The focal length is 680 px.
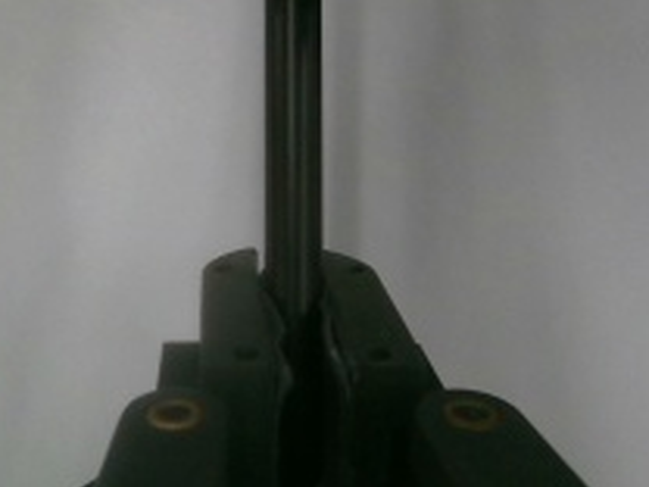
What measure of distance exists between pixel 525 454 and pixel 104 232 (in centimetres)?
12.7

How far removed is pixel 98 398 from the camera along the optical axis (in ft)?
0.483

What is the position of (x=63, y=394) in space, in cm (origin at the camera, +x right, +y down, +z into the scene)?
(-5.9, 3.5, 14.6)

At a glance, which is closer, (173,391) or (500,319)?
(173,391)

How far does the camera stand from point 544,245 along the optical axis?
18.8 cm

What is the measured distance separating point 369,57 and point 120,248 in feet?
0.320

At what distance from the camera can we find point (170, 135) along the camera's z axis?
18.5 centimetres

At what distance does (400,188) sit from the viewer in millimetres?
190

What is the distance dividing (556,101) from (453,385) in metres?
0.098

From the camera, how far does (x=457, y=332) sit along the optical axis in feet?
0.562

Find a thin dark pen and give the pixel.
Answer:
(291,79)

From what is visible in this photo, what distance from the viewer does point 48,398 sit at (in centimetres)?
14.5

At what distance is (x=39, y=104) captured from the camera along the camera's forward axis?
183mm

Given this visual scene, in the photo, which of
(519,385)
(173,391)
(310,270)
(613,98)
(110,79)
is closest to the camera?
(173,391)

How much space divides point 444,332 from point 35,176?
4.44 inches

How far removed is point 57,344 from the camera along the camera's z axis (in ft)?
0.497

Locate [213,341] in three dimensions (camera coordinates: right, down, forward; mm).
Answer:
(-13, 12, 80)

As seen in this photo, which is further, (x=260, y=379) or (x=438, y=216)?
(x=438, y=216)
